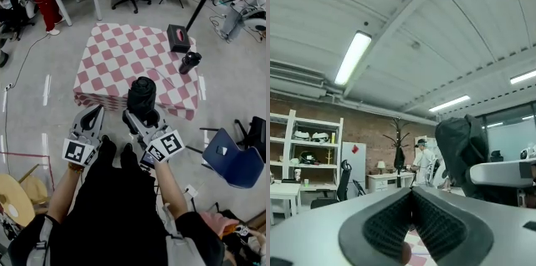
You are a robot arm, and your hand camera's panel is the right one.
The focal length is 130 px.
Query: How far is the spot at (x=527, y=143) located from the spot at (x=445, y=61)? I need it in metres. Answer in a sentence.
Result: In the real scene, the spot at (x=527, y=143) and the spot at (x=445, y=61) are separated by 3.57 metres, point to point.
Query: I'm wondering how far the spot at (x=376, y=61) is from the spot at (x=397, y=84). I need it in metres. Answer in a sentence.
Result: From the spot at (x=397, y=84) to the spot at (x=376, y=61) it is 0.88 metres.
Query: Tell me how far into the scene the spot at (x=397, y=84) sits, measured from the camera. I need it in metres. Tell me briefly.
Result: The depth of the spot at (x=397, y=84) is 2.95 metres.
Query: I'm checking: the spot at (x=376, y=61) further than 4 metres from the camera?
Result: no
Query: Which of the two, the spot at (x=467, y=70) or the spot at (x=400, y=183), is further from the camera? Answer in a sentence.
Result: Out of the spot at (x=467, y=70) and the spot at (x=400, y=183), the one further from the camera is the spot at (x=467, y=70).
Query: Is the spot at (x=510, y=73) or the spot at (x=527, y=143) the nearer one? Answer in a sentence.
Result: For the spot at (x=510, y=73) versus the spot at (x=527, y=143), closer to the camera is the spot at (x=510, y=73).
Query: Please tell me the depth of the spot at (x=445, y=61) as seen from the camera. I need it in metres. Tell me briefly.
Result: The depth of the spot at (x=445, y=61) is 2.13 metres.
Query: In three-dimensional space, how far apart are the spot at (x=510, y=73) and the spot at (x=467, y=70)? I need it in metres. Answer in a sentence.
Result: The 3D distance between the spot at (x=510, y=73) and the spot at (x=467, y=70) comes to 1.14 metres.
